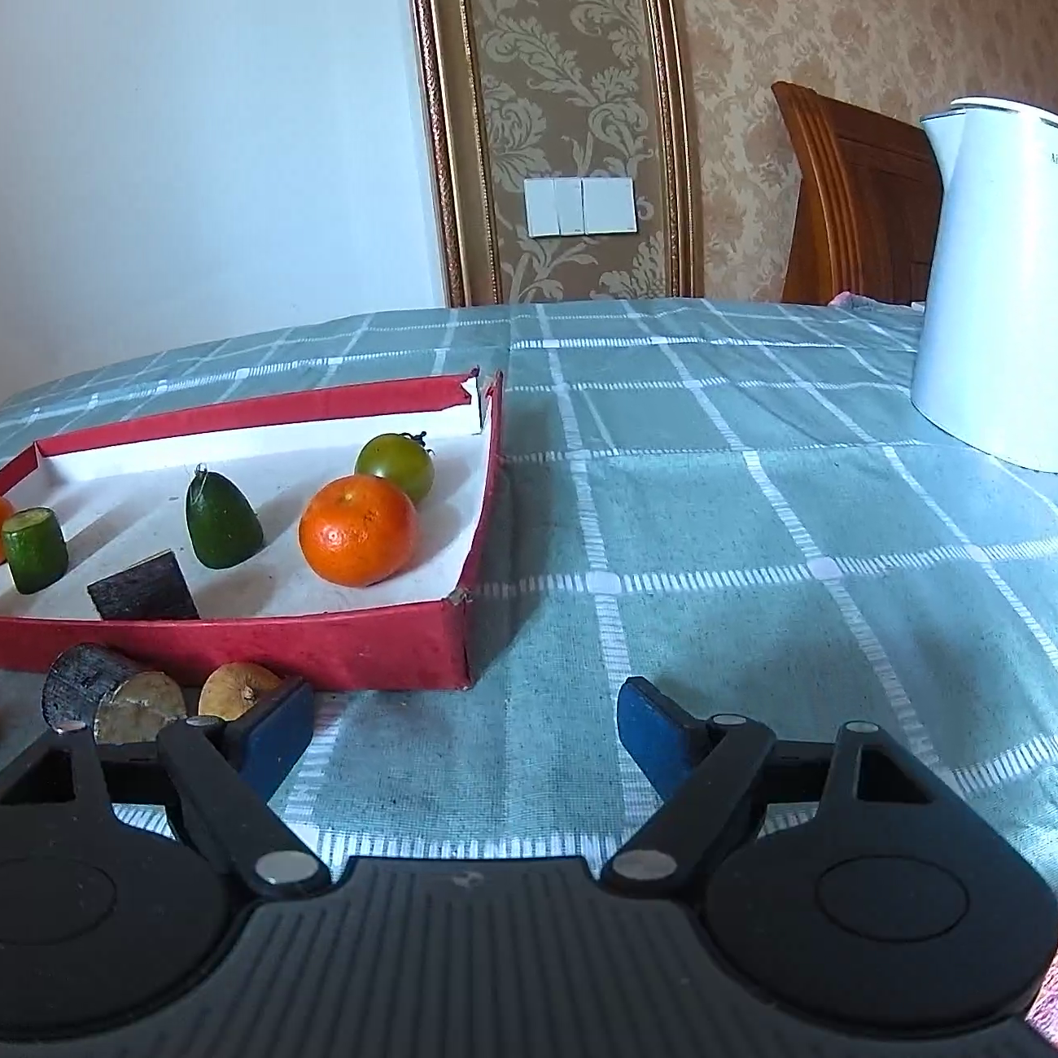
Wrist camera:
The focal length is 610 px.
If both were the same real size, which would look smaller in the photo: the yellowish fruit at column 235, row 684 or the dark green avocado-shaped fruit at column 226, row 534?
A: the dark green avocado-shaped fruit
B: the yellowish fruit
A: the dark green avocado-shaped fruit
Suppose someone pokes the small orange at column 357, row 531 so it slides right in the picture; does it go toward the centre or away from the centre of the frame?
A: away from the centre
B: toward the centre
B: toward the centre
